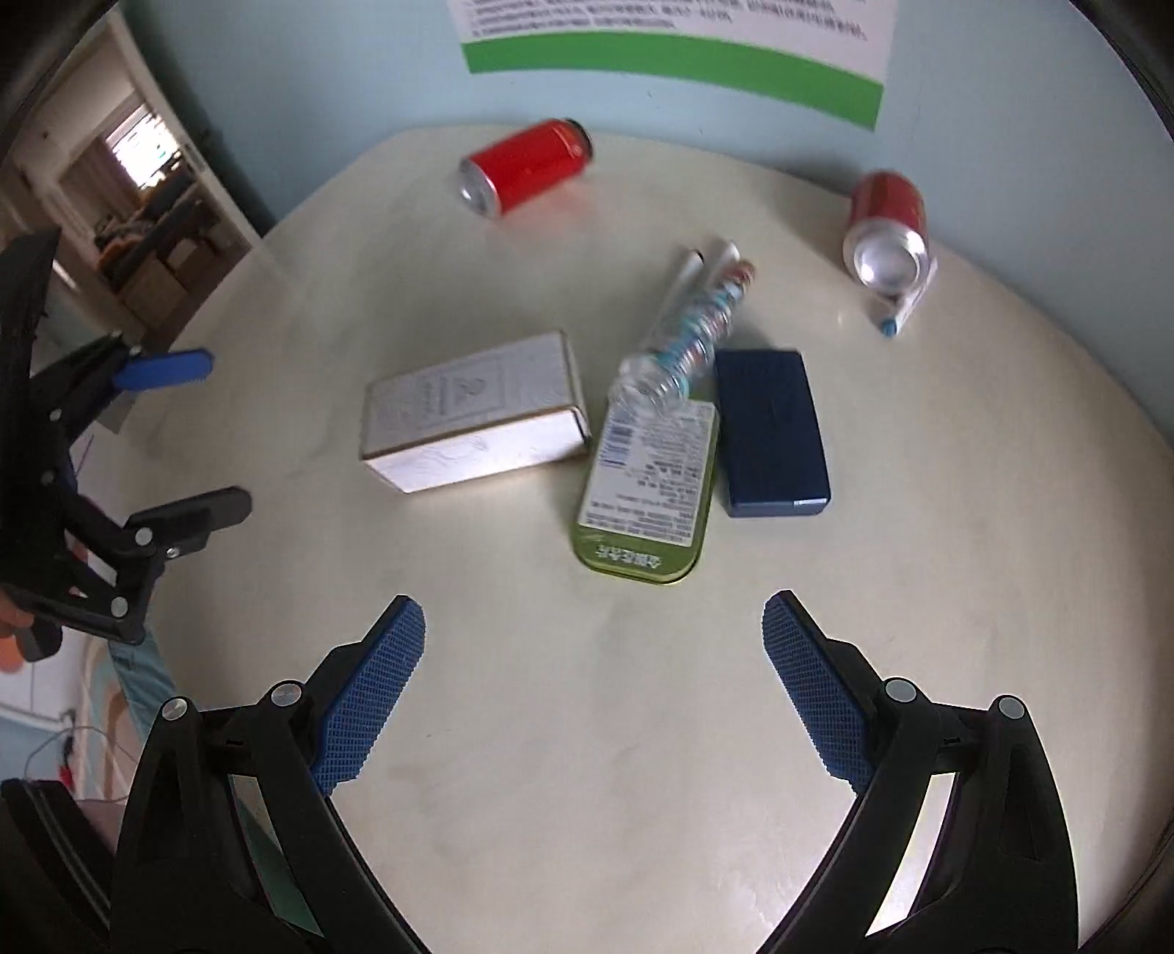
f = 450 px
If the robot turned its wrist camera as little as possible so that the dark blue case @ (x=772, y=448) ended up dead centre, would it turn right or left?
right
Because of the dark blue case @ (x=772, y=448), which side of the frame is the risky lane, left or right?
right
